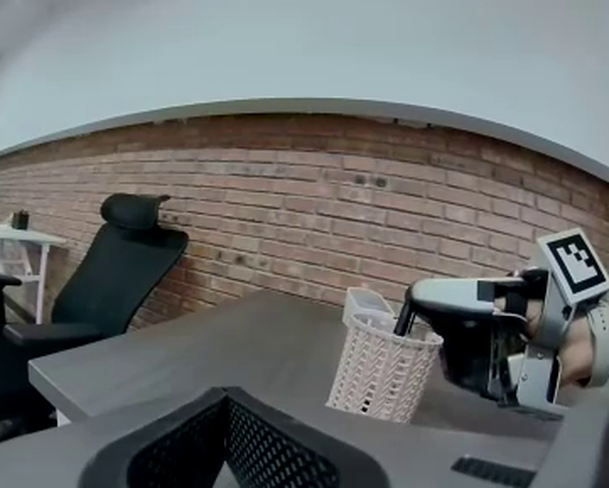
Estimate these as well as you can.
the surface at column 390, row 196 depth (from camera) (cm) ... 93.2
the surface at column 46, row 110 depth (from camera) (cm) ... 109.0
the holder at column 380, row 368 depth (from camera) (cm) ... 20.9
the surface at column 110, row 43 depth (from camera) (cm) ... 102.5
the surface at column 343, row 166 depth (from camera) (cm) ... 95.8
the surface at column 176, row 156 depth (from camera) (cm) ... 105.2
